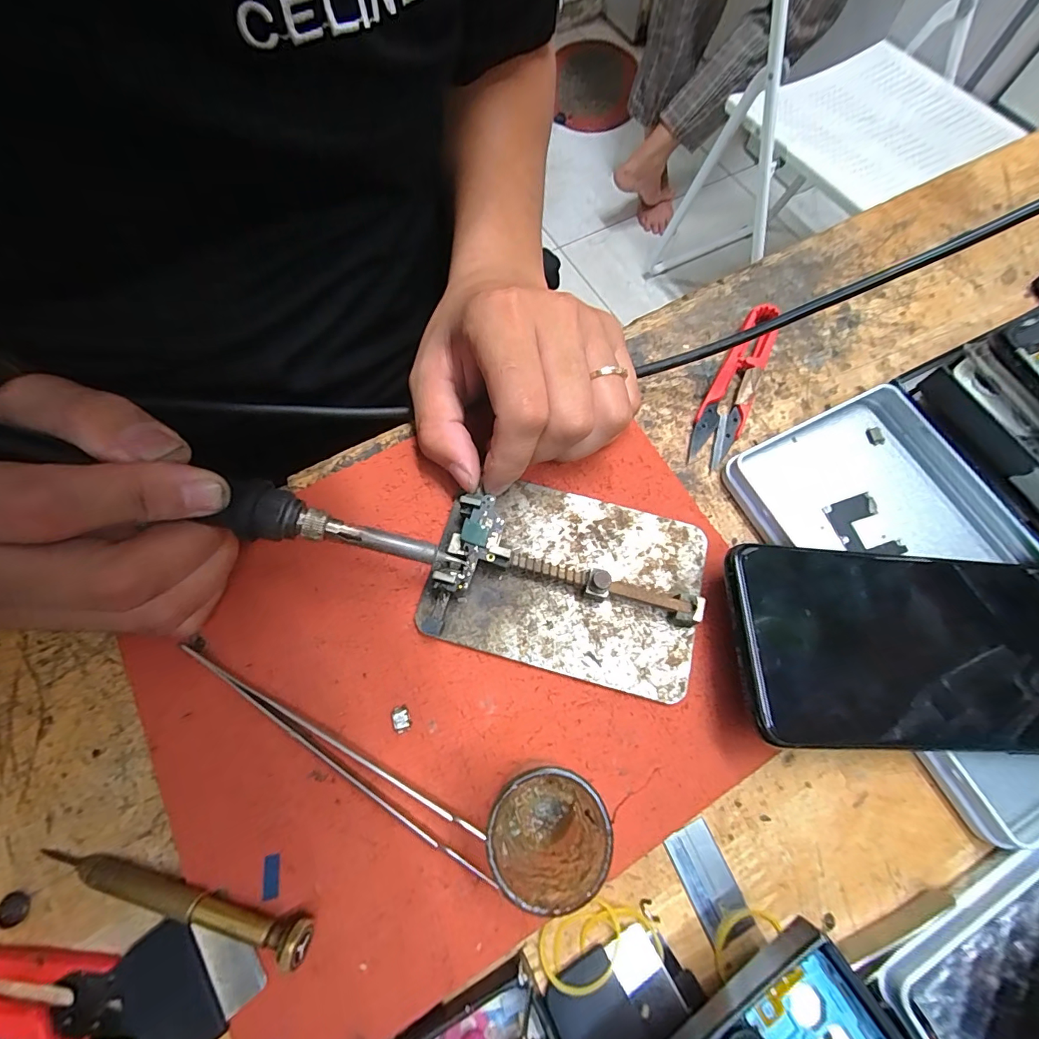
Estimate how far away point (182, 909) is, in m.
0.153
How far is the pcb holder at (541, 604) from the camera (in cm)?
19.9
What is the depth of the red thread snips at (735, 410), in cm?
24.1
